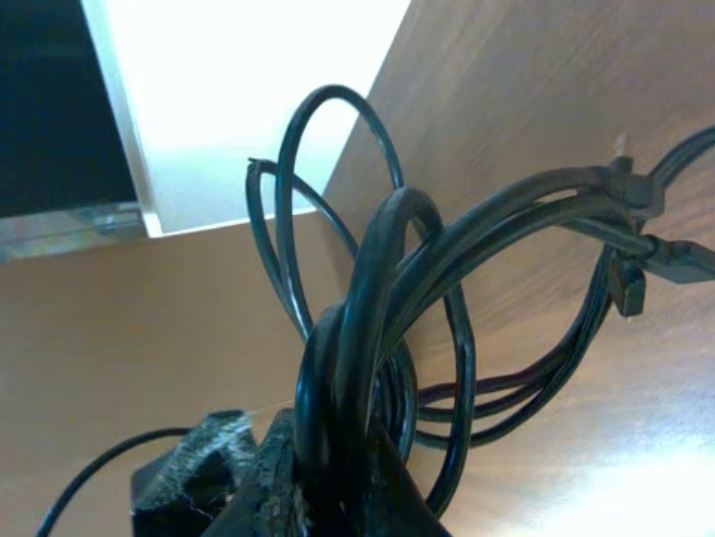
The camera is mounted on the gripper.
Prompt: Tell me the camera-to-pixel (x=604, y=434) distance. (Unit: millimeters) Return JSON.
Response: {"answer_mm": 472}

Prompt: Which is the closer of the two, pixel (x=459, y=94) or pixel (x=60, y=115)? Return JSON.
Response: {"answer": "pixel (x=459, y=94)"}

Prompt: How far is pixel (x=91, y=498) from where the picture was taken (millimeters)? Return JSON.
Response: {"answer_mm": 817}

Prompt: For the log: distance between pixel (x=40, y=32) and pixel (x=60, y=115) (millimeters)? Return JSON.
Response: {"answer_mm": 229}

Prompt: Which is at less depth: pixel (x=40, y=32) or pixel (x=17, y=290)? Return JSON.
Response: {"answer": "pixel (x=17, y=290)"}

